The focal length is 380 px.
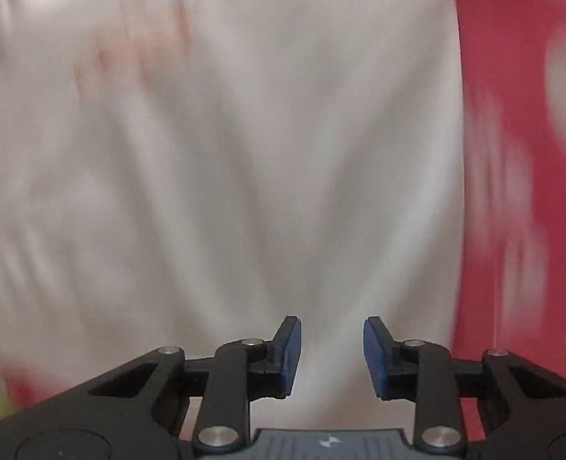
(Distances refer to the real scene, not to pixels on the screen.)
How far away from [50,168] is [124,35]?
147 millimetres

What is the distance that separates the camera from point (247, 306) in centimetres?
21.9

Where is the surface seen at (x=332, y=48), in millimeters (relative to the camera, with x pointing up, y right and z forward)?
(129, 32, 245)

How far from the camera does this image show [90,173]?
279mm

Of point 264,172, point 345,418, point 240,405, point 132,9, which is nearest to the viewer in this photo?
point 240,405

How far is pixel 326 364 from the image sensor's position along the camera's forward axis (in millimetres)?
199

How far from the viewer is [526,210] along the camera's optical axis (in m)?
0.192

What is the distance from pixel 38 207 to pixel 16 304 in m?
0.088

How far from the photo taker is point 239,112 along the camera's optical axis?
25.2 centimetres

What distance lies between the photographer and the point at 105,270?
0.826 feet

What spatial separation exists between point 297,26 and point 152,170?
15.3 cm

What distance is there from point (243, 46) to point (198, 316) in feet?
0.658

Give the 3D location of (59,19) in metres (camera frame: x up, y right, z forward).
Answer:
(0.278, -0.308, 0.383)

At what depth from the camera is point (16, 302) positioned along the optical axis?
0.271 meters

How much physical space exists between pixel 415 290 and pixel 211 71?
214mm

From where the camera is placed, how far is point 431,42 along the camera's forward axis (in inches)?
9.17

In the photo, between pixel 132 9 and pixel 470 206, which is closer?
pixel 470 206

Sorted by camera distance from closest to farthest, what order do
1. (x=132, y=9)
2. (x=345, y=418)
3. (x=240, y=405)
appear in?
(x=240, y=405), (x=345, y=418), (x=132, y=9)

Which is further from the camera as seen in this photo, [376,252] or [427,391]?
[376,252]

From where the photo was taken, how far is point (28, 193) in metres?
0.298

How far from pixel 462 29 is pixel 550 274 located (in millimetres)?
189

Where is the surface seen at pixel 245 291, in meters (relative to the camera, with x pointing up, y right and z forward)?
(-0.036, -0.023, 0.221)

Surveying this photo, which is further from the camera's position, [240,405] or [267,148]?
[267,148]
